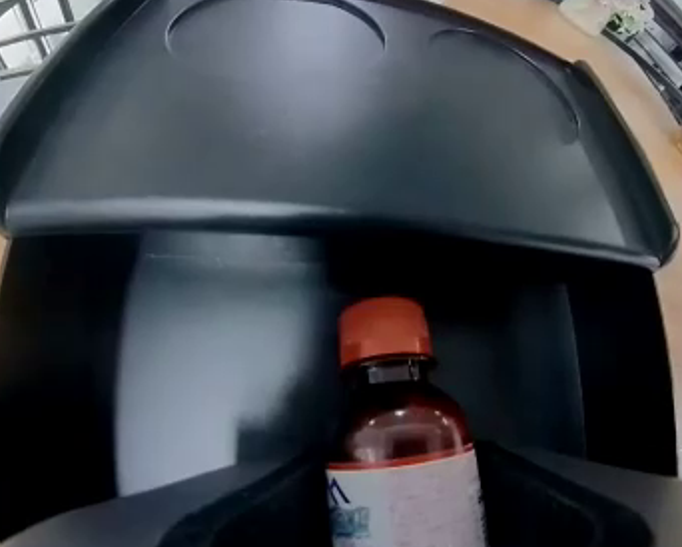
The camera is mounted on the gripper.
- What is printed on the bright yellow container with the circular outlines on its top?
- The container is black, not yellow.
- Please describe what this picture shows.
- The picture shows a bottle with a reddish cap and a pale label near the dark fingers of a gripper, in front of a black container with an open compartment and circular outlines on its upper surface, on a light wood-coloured surface.
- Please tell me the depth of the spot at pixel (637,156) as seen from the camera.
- 9.9cm.
